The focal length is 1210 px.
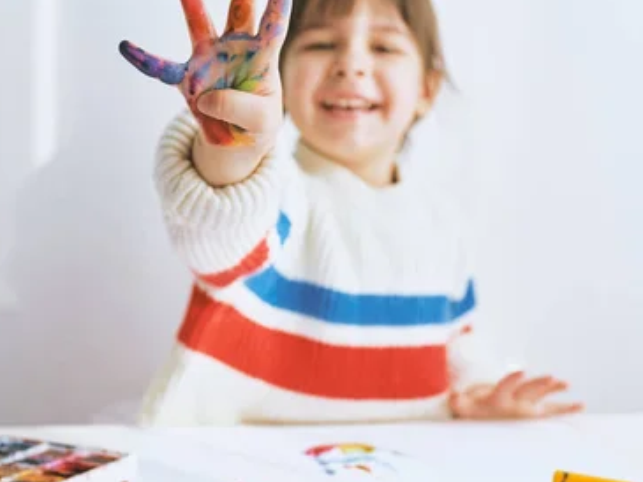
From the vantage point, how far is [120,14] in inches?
46.2

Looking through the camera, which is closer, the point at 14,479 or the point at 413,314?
the point at 14,479

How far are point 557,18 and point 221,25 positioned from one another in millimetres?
370

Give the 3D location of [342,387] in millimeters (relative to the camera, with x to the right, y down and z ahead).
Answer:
(18, 127, 1050)

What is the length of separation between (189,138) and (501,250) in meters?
0.55

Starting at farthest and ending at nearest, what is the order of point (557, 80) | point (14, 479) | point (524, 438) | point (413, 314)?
point (557, 80) → point (413, 314) → point (524, 438) → point (14, 479)

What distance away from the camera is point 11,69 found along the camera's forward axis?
3.76 ft

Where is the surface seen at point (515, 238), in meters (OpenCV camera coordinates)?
(0.21, 0.00, 1.32)

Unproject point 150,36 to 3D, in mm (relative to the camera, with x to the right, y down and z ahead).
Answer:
(-168, -202, 1182)

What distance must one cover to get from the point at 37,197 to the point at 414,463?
0.55 metres

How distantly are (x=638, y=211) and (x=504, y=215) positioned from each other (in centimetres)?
16

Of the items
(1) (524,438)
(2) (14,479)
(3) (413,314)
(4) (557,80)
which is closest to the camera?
(2) (14,479)

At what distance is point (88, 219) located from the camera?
1.19m

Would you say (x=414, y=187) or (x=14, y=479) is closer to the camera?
(x=14, y=479)

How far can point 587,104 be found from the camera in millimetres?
1329

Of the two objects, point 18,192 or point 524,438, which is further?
point 18,192

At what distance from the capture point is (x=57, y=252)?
118 centimetres

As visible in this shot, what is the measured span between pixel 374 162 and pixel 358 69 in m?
0.10

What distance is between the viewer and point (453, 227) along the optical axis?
1.15 meters

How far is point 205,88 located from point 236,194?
14cm

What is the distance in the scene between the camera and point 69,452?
0.69m

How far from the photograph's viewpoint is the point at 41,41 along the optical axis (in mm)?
1155

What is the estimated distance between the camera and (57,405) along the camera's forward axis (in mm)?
1213
